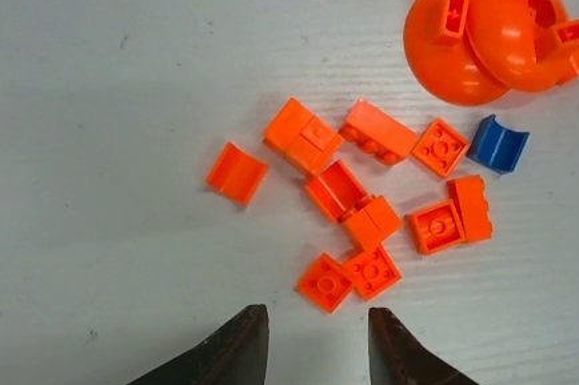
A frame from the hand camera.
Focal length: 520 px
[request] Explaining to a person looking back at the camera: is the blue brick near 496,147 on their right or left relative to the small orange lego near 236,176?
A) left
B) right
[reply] A
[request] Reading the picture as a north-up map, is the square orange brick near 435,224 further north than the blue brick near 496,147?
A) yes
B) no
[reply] B
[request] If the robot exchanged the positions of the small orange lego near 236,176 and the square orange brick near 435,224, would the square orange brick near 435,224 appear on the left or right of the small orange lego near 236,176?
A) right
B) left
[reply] B
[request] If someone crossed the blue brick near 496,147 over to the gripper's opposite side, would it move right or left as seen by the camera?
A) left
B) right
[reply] A
